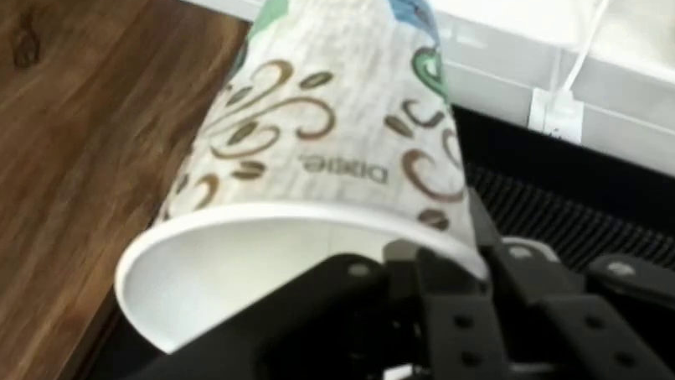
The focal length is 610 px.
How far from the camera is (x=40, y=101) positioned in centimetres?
29.7

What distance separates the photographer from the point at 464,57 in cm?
87.9

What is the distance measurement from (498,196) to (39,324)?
0.221 meters

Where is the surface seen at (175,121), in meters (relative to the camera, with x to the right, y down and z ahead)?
(-0.080, -0.034, 0.301)

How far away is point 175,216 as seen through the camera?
0.394 ft

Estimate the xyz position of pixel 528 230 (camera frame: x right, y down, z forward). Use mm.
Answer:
(104, 22, 337)

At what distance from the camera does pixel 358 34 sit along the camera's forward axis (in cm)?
15.2

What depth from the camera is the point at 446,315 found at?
100 mm

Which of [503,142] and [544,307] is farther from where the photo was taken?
[503,142]

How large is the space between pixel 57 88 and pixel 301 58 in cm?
20.6

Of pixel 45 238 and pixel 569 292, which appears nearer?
pixel 569 292

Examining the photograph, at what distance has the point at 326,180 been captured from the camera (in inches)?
4.61

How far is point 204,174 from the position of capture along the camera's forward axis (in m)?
0.126

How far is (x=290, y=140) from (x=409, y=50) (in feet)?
0.162

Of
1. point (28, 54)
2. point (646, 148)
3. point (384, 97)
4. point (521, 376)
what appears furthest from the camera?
point (646, 148)

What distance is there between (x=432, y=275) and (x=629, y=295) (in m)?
0.036

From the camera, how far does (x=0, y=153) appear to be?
27.8cm

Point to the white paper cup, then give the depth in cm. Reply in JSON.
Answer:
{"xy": [335, 105], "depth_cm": 13.2}
